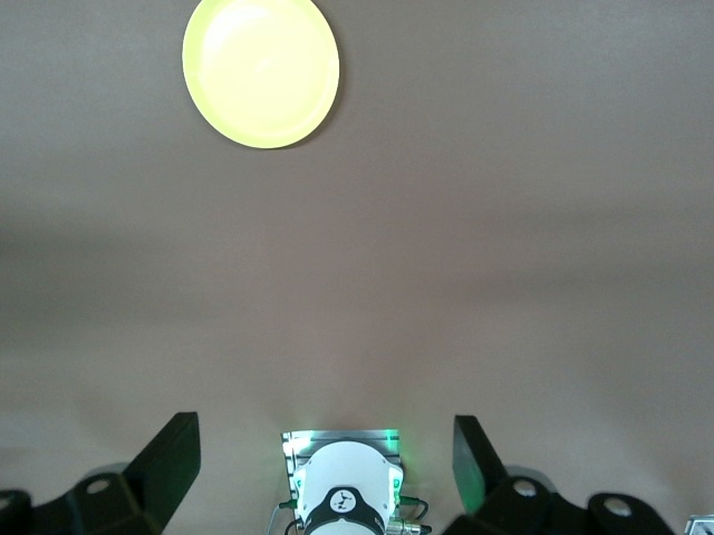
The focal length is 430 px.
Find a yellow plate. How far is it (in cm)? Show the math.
Position in the image: (261, 60)
Edge pixels: (184, 74), (338, 74)
Size in pixels = 338 - 184 = 154 px
Physical size: about 18.5 cm
Depth = focal length * physical size / size in pixels = 430 * 18.5 / 154 = 51.7 cm
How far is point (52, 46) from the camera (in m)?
0.519
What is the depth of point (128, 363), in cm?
68.1
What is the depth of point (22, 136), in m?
0.557
